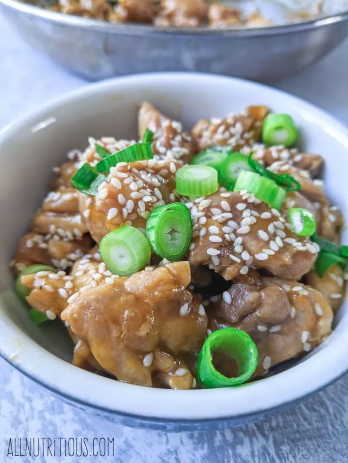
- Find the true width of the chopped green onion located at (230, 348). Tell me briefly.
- Around 0.6 inches, I'd say.
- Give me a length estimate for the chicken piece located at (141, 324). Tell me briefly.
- I'd guess 1.9 inches.
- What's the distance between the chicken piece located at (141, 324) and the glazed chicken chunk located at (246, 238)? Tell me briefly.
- Best guess: 1.6 inches.
